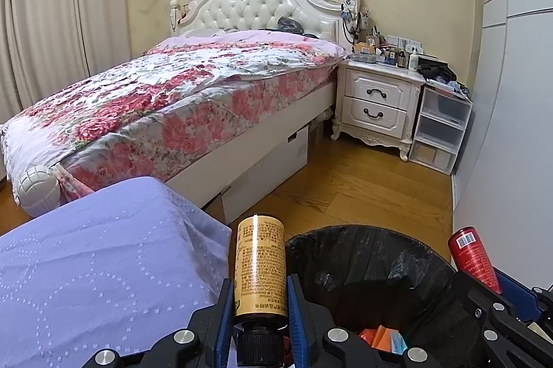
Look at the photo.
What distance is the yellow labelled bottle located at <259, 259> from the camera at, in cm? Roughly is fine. 11 cm
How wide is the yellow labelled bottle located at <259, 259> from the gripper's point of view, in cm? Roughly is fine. 2 cm
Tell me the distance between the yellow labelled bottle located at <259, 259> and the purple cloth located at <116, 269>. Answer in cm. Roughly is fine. 14 cm
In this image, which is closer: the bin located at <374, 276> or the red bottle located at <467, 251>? the red bottle
